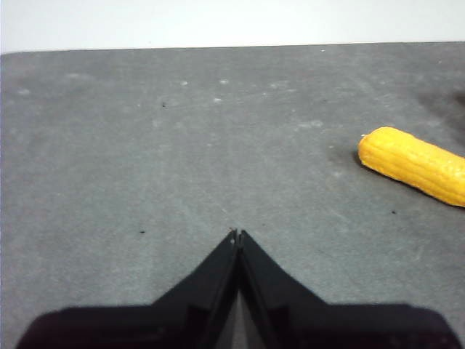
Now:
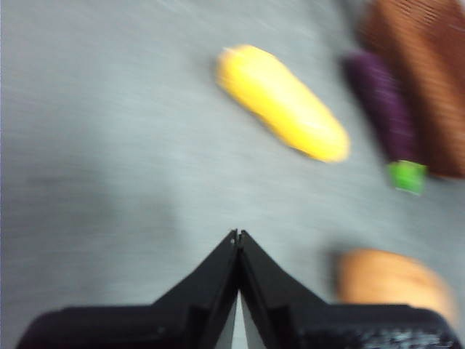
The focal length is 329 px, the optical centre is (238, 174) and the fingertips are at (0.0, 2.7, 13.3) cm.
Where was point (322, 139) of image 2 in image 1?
out of view
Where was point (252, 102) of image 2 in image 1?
[394, 170]
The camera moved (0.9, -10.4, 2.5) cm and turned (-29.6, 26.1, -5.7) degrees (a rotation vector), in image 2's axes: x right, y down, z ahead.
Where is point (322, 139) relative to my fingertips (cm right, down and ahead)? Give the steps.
Match in image 1: out of view, so can't triangulate
Depth: about 29.3 cm
Right of the camera = (x - centre x) * depth / focal length = (322 - 238) * 29.3 / 329 = 7.5 cm
Down from the camera = (y - centre y) * depth / focal length = (139 - 174) * 29.3 / 329 = -3.1 cm
From the fingertips = (right, down, depth) - fingertips = (7.5, -3.1, 29.3) - (0.0, 2.7, 13.3) = (7.5, -5.8, 16.0) cm
Between the fingers? no
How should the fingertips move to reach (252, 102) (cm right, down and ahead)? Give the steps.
Match in image 1: (394, 170)
Lens distortion: small
With the camera's turn undone = (394, 170) rotated by (29.6, -26.1, 5.7) degrees = (249, 0)
Shift in y = 0 - 102 = -102 px
Pixels from centre = 0 - 174 = -174 px
Depth = (focal length * move down - pixels from centre * move ahead) / shift = (329 * (-10.4) - (-174) * 2.5) / (-102) = (-3421.6 - (-435)) / (-102) = -2986.6 / (-102) = 29.3 cm
Right of the camera = (x - centre x) * depth / focal length = (252 - 238) * 29.3 / 329 = 1.2 cm
Down from the camera = (y - centre y) * depth / focal length = (102 - 174) * 29.3 / 329 = -6.4 cm
From the fingertips = (right, down, depth) - fingertips = (1.2, -6.4, 29.3) - (0.0, 2.7, 13.3) = (1.2, -9.1, 16.0) cm
Between the fingers? no
